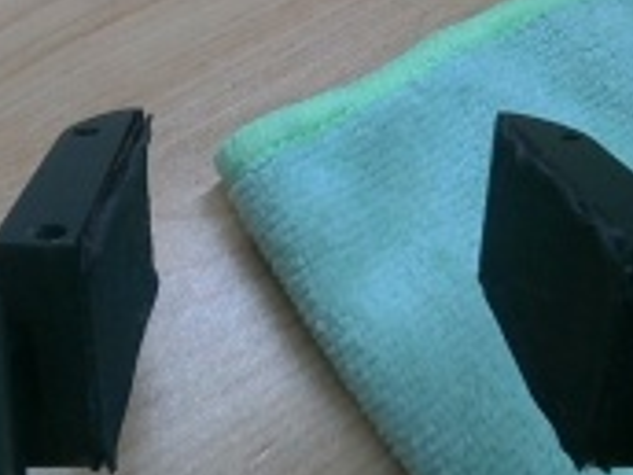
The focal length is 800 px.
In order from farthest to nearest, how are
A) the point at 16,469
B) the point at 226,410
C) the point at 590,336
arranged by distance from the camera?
the point at 226,410 → the point at 590,336 → the point at 16,469

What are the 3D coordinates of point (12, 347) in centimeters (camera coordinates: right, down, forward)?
(-2.9, 1.0, 7.4)

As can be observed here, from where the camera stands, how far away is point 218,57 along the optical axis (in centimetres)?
15.6

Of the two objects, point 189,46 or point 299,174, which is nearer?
point 299,174

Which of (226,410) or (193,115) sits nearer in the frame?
(226,410)

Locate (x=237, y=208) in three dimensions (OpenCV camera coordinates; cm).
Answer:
(-1.4, -0.5, 13.5)

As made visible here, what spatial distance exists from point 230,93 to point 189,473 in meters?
0.070

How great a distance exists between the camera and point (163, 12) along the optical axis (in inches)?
6.22

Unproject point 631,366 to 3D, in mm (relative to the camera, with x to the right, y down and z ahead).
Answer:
(29, 12, 78)

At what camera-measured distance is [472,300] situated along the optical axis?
0.136m

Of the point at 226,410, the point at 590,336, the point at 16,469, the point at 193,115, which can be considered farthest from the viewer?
the point at 193,115

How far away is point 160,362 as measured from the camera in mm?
129

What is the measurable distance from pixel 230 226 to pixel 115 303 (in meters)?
0.058

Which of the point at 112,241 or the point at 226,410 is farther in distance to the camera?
the point at 226,410

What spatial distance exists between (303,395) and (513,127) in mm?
58

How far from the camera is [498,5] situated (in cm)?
16.1

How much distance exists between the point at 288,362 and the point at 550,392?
0.053 m

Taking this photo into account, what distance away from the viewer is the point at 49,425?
0.262ft

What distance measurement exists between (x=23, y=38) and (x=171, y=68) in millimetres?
29

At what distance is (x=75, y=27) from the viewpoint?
15.2 centimetres

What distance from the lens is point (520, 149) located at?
0.094 meters

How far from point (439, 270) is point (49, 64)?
0.268ft

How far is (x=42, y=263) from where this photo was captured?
2.90 inches
